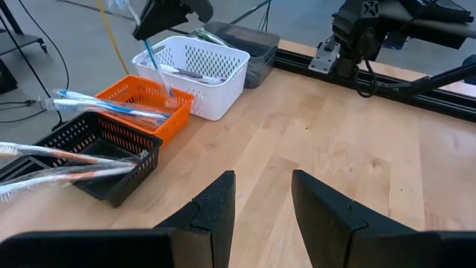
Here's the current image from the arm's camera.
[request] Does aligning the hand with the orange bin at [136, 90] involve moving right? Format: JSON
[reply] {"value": false}
